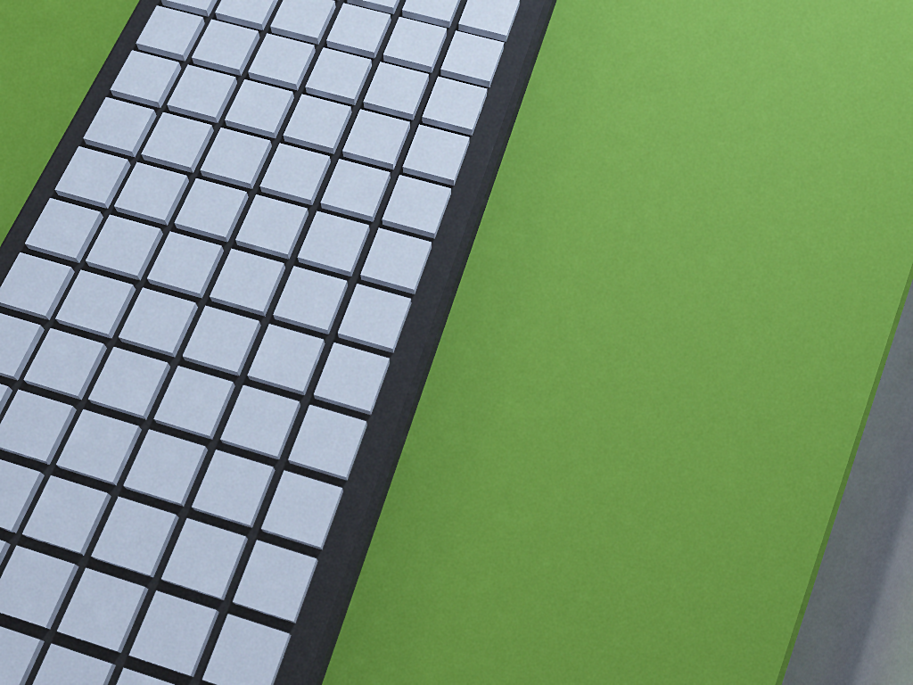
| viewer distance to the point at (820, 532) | 27.0 cm. |
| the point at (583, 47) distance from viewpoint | 33.7 cm. |
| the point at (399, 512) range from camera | 27.1 cm. |
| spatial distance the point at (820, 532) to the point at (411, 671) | 11.6 cm. |
